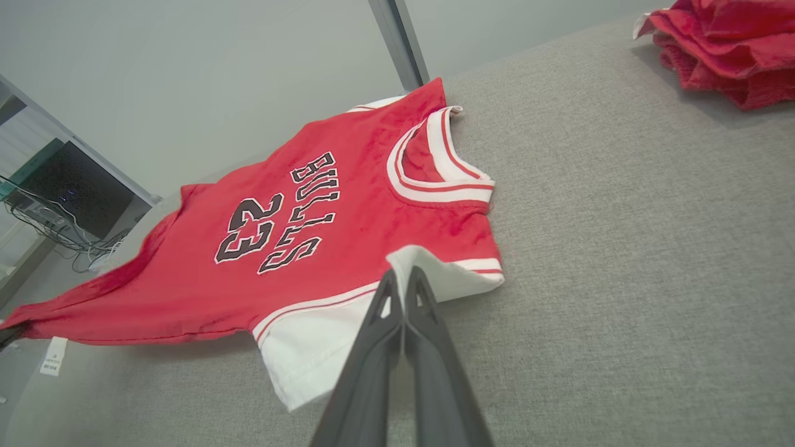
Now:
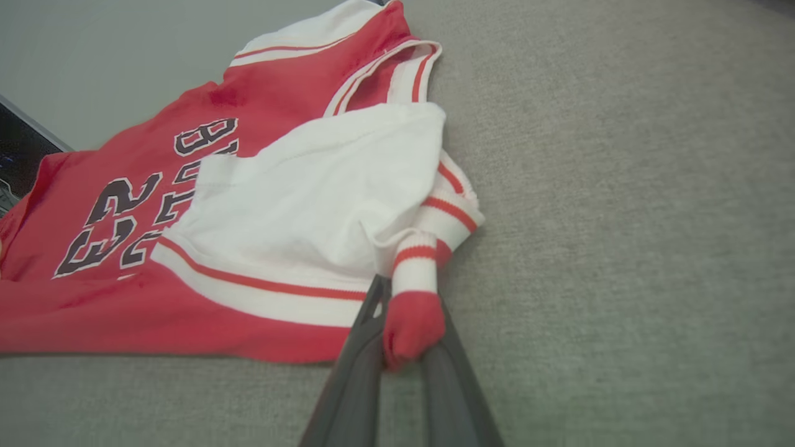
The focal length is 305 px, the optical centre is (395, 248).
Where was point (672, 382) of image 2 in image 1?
[627, 349]
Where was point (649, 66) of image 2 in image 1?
[623, 160]
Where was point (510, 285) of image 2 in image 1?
[539, 300]
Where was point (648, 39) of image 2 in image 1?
[624, 138]
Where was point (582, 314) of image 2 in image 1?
[580, 315]
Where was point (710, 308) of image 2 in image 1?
[648, 311]
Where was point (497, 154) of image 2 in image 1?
[527, 220]
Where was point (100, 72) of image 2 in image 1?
[174, 124]
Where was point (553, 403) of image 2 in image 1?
[565, 362]
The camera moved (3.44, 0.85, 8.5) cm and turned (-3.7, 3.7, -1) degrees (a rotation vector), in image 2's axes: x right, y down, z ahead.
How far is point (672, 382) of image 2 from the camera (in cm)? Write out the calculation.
Match in image 1: (627, 349)
Lens distortion: too large to triangulate
Depth by eye ≈ 7.6 cm
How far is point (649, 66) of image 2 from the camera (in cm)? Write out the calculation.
Match in image 1: (623, 160)
Lens distortion: too large to triangulate
Depth by eye ≈ 13.0 cm
